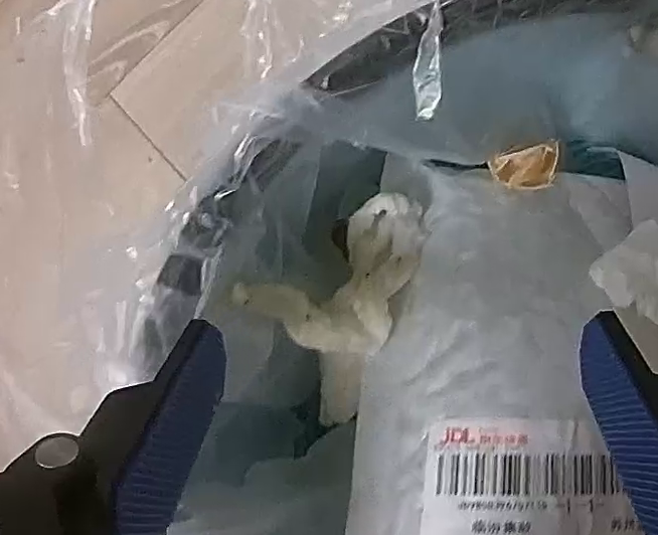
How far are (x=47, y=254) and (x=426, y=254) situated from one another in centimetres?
39.4

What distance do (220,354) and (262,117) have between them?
0.048m

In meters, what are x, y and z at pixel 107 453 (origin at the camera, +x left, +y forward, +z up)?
(0.032, 0.083, -0.027)

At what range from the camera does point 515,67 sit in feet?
0.464

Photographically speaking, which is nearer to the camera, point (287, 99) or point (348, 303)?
point (287, 99)

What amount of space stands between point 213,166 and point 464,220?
0.256 ft

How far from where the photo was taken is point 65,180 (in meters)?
0.200

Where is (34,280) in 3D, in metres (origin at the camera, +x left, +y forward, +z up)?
(0.242, 0.470, -0.018)

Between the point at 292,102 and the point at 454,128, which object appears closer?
the point at 292,102

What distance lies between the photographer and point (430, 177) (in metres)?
0.175

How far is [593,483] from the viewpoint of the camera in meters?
0.130

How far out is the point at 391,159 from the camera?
0.164 meters

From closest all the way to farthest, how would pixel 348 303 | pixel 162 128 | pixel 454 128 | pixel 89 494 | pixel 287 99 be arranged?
pixel 89 494 → pixel 287 99 → pixel 454 128 → pixel 348 303 → pixel 162 128

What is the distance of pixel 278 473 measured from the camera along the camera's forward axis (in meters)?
0.155

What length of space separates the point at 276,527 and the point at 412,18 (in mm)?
123

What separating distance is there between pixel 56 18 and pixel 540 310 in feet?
0.584

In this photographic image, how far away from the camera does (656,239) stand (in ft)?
0.499

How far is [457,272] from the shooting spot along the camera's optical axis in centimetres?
16.4

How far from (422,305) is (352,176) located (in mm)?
39

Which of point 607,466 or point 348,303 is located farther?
point 348,303

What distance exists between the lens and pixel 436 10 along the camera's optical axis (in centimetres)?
12.0

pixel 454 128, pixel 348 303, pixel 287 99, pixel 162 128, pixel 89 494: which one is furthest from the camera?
pixel 162 128

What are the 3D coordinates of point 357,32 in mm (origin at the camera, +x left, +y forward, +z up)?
(-6, 124, 49)
